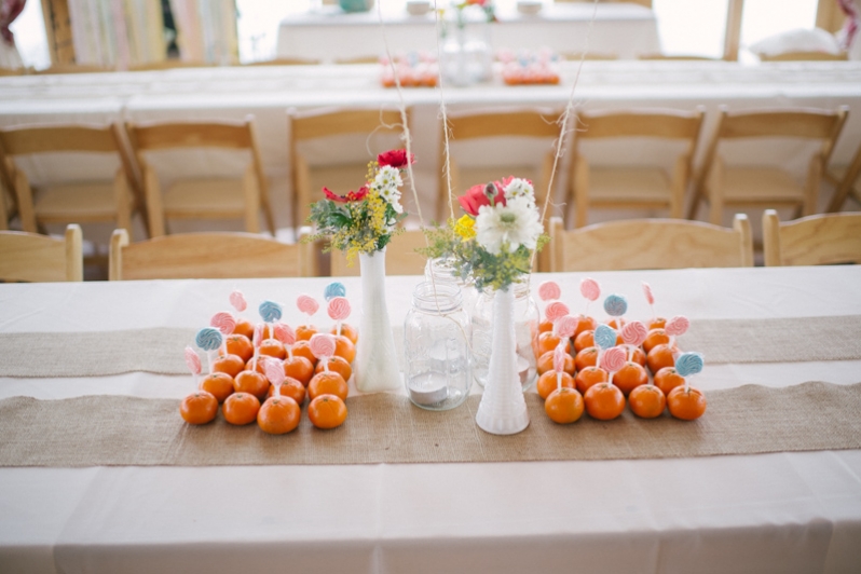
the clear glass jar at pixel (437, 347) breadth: 0.1 metres
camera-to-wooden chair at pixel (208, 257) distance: 2.1 metres
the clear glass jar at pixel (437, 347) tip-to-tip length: 0.2 metres
